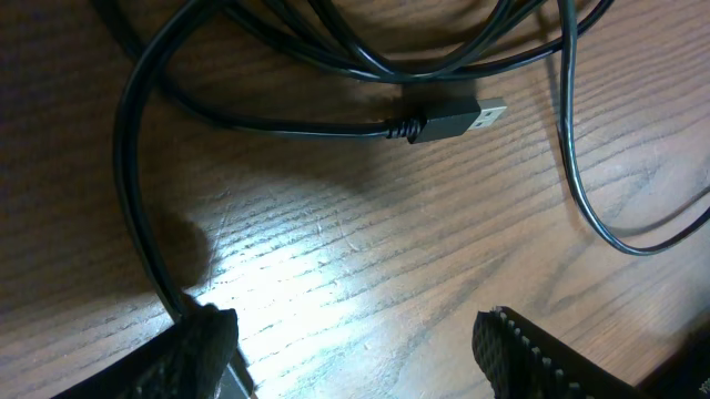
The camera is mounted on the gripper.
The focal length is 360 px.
In camera coordinates, the spot at pixel (19, 300) has a depth of 8.9 cm.
Measured point to point, the spot at pixel (323, 136) and the spot at pixel (169, 143) are 4.1 cm apart.
From the camera, the spot at pixel (533, 52) is more distant than the spot at pixel (323, 136) by 2.6 cm.
In camera coordinates, the spot at pixel (41, 141) has a depth of 8.1 cm.
